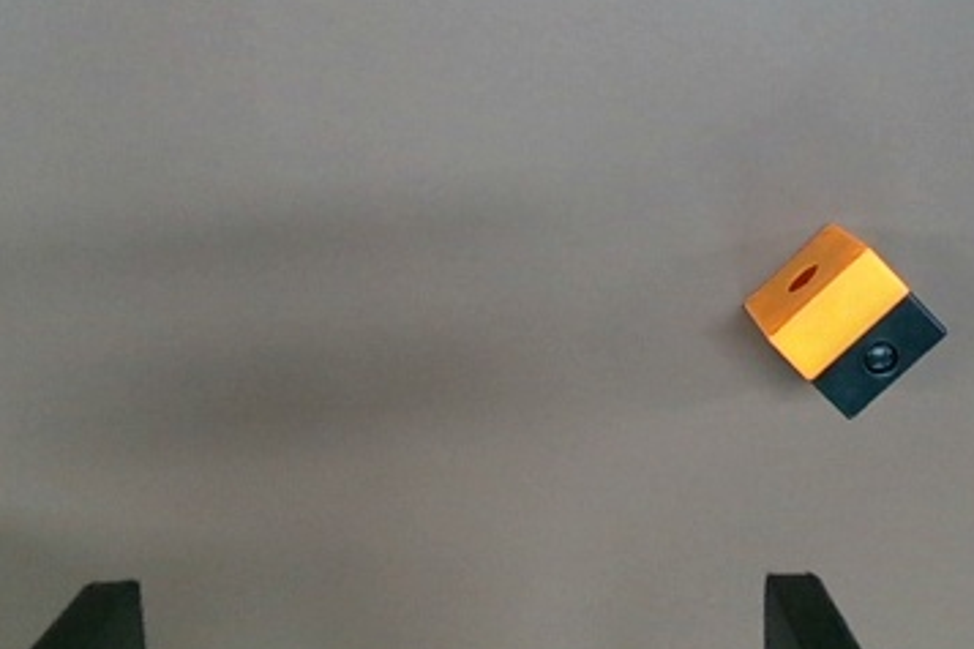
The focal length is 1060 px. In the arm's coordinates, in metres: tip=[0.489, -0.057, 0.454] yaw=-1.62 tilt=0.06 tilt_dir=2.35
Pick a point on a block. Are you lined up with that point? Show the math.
Block: at (836, 312)
Spot straight below the gripper: (531, 184)
Gap right in the picture ≈ 0.159 m
Gap up in the picture ≈ -0.058 m
Picture right, in the arm's axes = (cos(yaw), sin(yaw)) = (cos(-1.62), sin(-1.62)) = (-0.049, -0.999)
Picture up, in the arm's axes = (-sin(yaw), cos(yaw)) = (0.999, -0.049)
Move = gap right · picture right + gap up · picture up = 0.159 · (-0.049, -0.999) + (-0.058) · (0.999, -0.049) = (-0.066, -0.156) m
Goal = tip + move = (0.489, -0.057) + (-0.066, -0.156) = (0.423, -0.213) m
Length of the move = √((-0.066)² + (-0.156)²) = 0.169 m
Lined up (within 0.02 m)? 0.169 ≥ 0.02, so no
